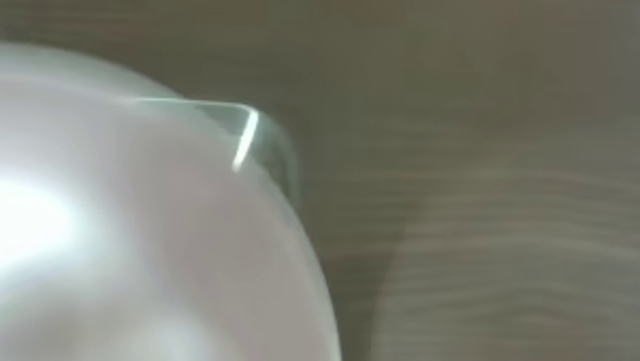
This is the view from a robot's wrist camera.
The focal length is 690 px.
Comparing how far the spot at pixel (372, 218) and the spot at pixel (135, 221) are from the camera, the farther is the spot at pixel (372, 218).
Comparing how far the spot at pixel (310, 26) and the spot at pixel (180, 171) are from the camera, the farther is the spot at pixel (310, 26).
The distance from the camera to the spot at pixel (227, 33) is 20.5 centimetres.
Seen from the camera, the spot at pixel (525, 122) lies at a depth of 22.3 centimetres.
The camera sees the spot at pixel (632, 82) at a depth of 23.4 centimetres.
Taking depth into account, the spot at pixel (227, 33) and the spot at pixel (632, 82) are 13.2 centimetres apart.
